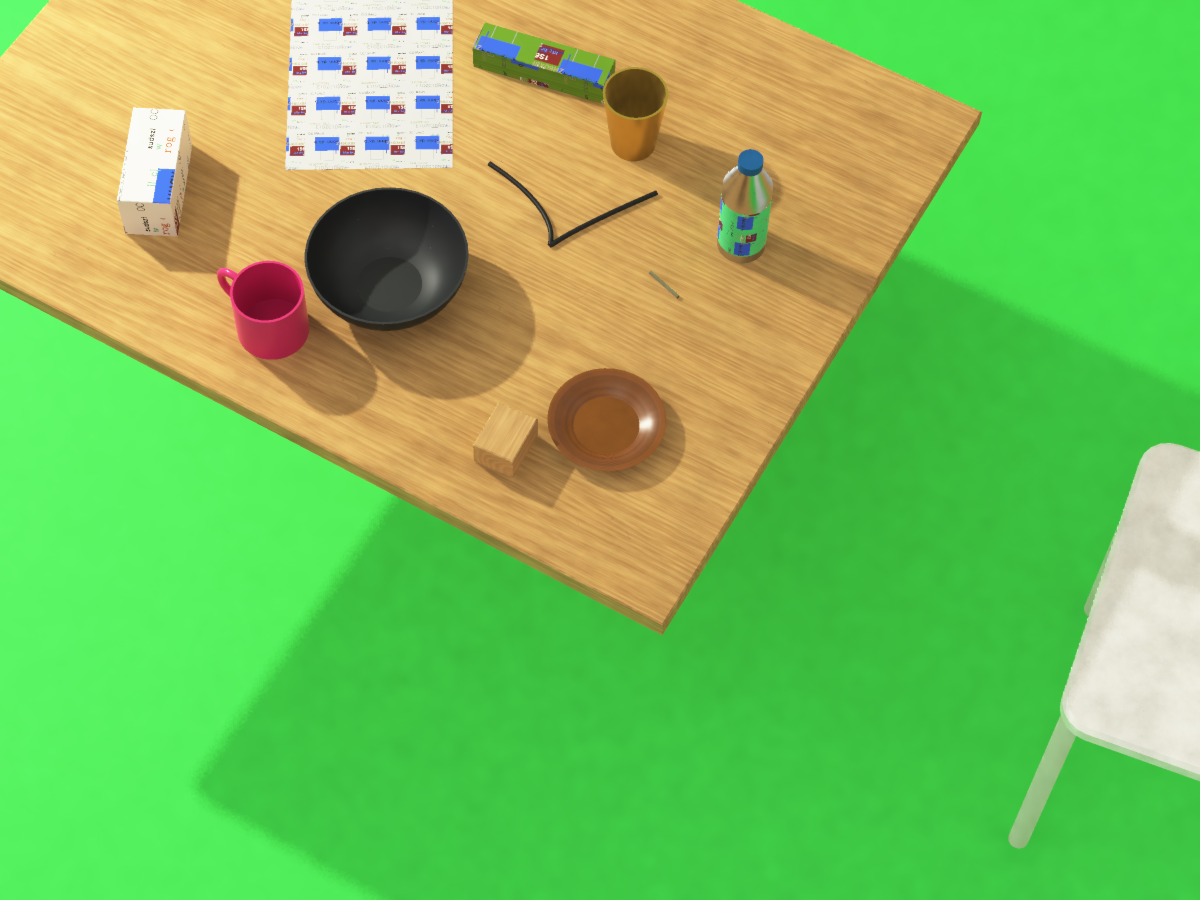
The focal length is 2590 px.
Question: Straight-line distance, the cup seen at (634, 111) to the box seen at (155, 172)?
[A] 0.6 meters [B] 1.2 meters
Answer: A

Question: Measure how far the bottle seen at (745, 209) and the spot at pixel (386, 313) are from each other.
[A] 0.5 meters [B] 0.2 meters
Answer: A

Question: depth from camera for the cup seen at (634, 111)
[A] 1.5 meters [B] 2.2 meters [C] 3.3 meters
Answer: C

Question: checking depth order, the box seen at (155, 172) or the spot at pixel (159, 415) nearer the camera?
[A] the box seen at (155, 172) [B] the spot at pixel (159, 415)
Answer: A

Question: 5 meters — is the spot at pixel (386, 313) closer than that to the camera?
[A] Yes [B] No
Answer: A

